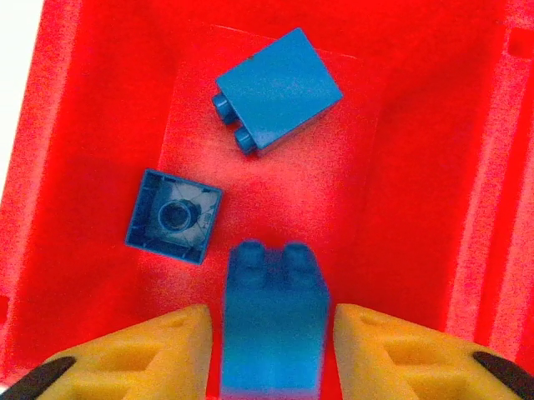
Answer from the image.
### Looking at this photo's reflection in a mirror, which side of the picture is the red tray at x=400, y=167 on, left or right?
left

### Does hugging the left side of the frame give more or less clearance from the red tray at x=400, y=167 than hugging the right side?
more

